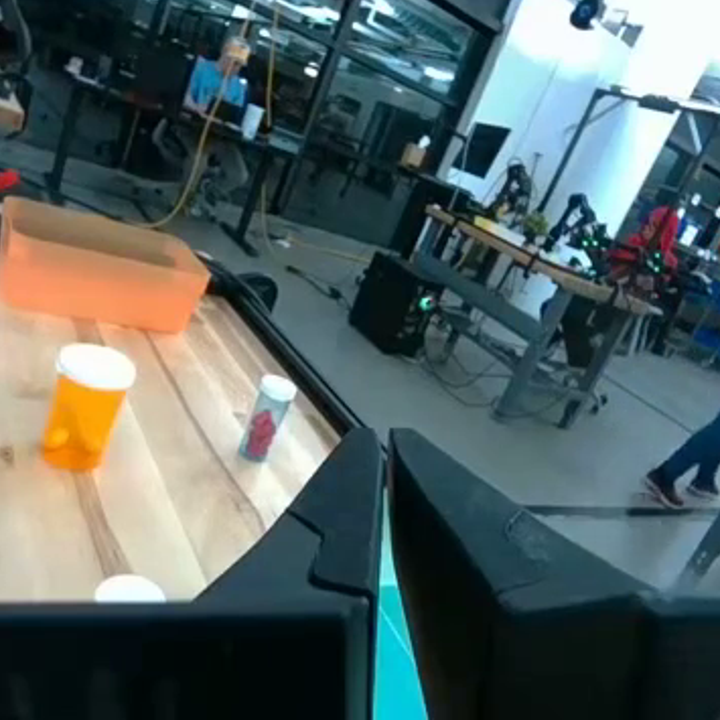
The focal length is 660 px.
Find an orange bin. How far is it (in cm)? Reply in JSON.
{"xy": [100, 270], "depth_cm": 59.3}
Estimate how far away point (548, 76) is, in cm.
489.0
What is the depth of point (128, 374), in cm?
39.7
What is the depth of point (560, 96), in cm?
490.6
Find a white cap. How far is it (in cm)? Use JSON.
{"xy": [96, 366], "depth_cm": 39.1}
